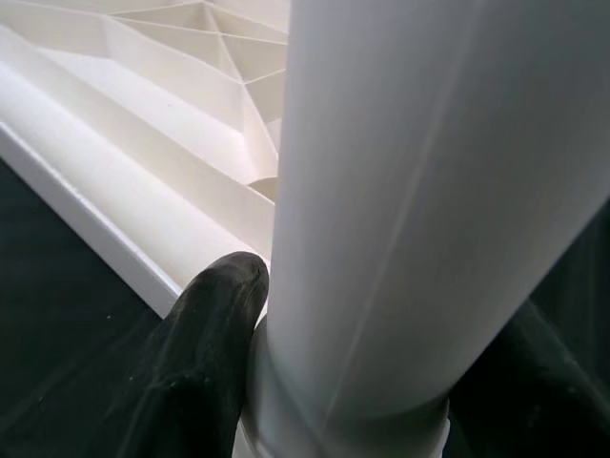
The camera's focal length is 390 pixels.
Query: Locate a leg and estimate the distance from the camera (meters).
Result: (409,190), 0.052 meters
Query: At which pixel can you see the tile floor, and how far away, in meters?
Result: Not in the image.
